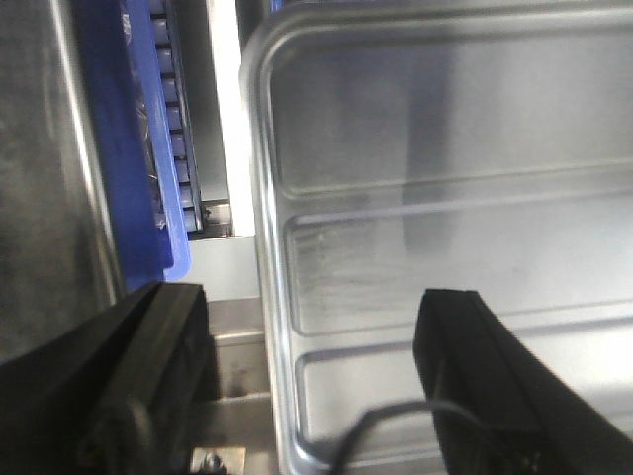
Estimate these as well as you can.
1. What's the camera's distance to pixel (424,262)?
5.9 inches
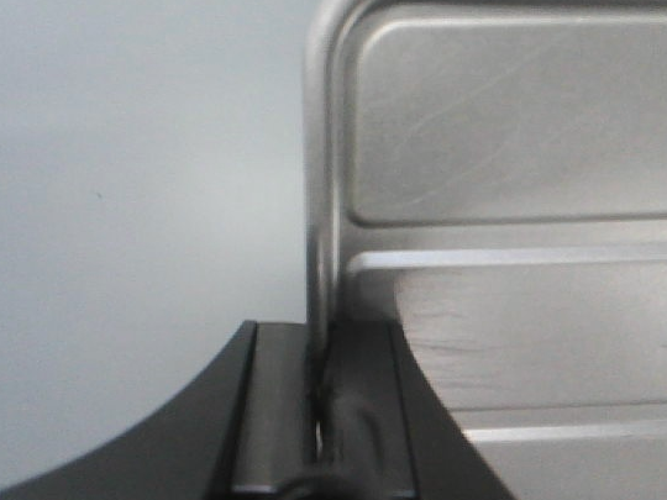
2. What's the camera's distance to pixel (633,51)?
4.4 inches
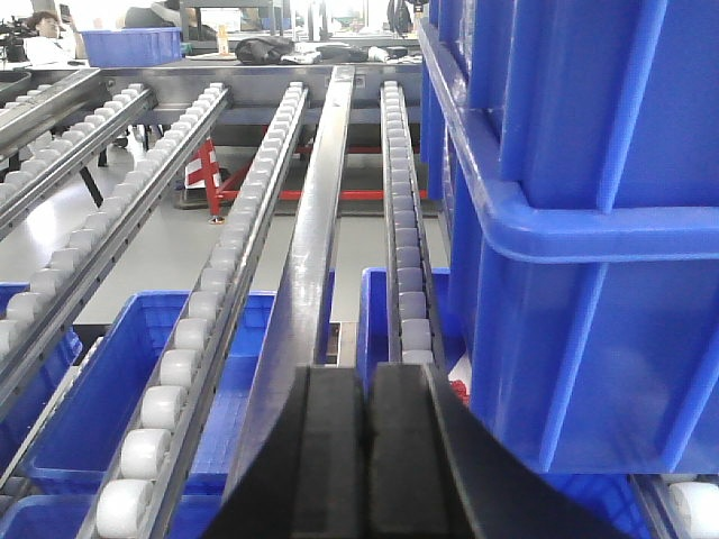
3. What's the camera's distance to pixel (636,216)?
8.7 inches
